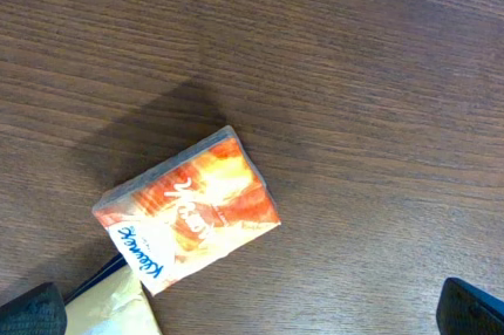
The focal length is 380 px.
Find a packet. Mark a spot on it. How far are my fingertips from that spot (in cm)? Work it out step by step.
Where the fingertips would meet: at (250, 301), depth ≈ 9.5 cm
Packet: at (195, 207), depth ≈ 17.3 cm
Forward = object depth − fingertip depth = 17.3 − 9.5 = 7.8 cm
Right of the fingertips ≈ -2.6 cm
Down from the fingertips ≈ -1.5 cm
Straight-line distance = √(forward² + right² + down²) = √(7.8² + (-2.6)² + (-1.5)²) = 8.4 cm
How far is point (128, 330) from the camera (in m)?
0.189
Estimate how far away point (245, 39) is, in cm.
18.9
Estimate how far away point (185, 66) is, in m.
0.189
